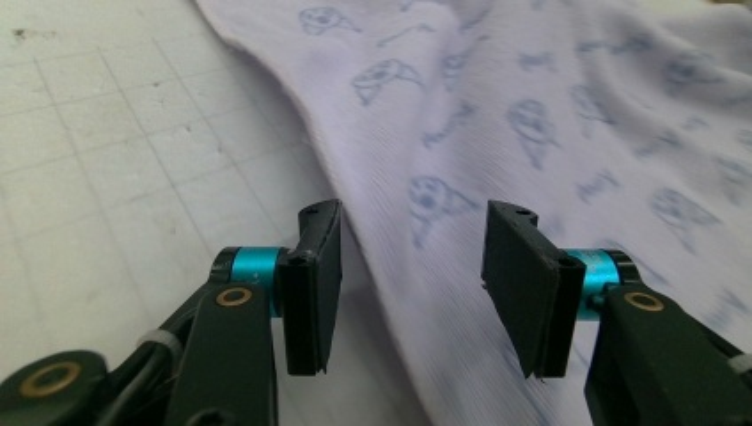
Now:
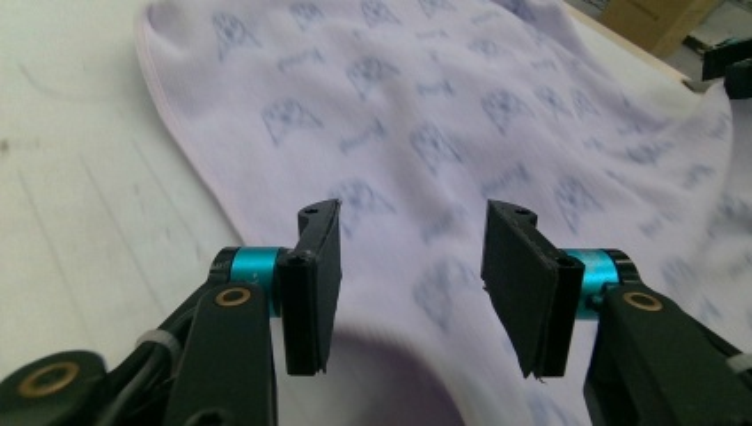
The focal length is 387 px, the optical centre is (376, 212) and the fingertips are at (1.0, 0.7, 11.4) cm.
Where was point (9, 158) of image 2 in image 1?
[24, 44]
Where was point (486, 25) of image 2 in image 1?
out of view
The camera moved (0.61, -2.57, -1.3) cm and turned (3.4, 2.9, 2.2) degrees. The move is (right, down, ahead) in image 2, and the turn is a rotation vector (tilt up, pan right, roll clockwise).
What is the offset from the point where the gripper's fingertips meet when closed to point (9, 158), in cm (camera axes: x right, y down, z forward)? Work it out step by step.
Same point in image 1: (24, 44)
Lens distortion: small
With the camera's turn undone = (24, 44) rotated by (-3.4, -2.9, -2.2) degrees = (-11, 77)
Parallax in y = 77 - 158 = -81 px
Pixels from centre = 77 - 212 = -135 px
Depth = (focal length · move down - pixels from centre · move ahead) / parallax = (387 · (-2.57) - (-135) · (-1.3)) / (-81) = (-994.59 - 175.5) / (-81) = -1170.09 / (-81) = 14.4 cm
Right of the camera = (x - centre x) · depth / focal length = (9 - 376) · 14.4 / 387 = -13.7 cm
Down from the camera = (y - centre y) · depth / focal length = (158 - 212) · 14.4 / 387 = -2.0 cm
From the fingertips = (right, down, depth) - fingertips = (-13.7, -2.0, 14.4) - (1.0, 0.7, 11.4) = (-14.7, -2.7, 3.0) cm
Is that point where the fingertips would close? no
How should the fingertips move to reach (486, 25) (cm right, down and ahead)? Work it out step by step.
Same point in image 1: out of view, so can't triangulate
Estimated depth ≈ 29.7 cm
Right of the camera ≈ 8.6 cm
Down from the camera ≈ -14.5 cm
From the fingertips = (right, down, depth) - fingertips = (8.6, -14.5, 29.7) - (1.0, 0.7, 11.4) = (7.6, -15.2, 18.3) cm
Is that point where the fingertips would close? no
